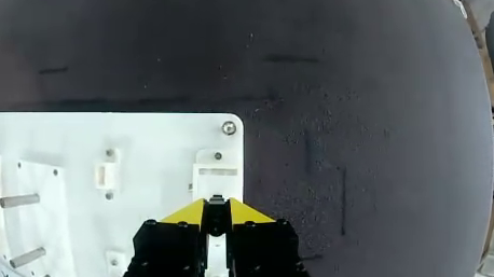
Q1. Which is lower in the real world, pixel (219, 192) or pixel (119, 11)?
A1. pixel (119, 11)

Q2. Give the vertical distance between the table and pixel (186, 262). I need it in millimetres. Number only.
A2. 93

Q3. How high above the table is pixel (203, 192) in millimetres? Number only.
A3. 28

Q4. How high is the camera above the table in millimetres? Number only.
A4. 161

